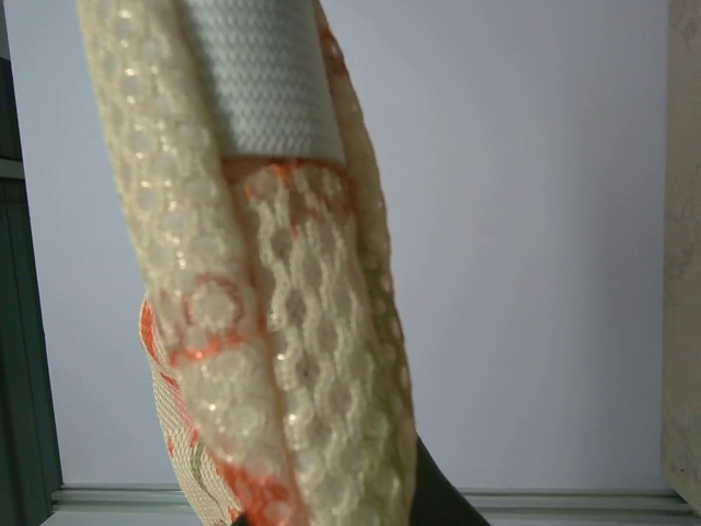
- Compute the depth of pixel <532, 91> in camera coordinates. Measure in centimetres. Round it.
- ~57 centimetres
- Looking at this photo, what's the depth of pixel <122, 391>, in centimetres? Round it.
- ~68 centimetres
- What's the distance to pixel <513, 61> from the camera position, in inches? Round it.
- ~22 inches
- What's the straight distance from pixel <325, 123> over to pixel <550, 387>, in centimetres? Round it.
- ~64 centimetres
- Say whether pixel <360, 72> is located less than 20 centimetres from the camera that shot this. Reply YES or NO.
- NO
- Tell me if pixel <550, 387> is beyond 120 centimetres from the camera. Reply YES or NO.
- NO
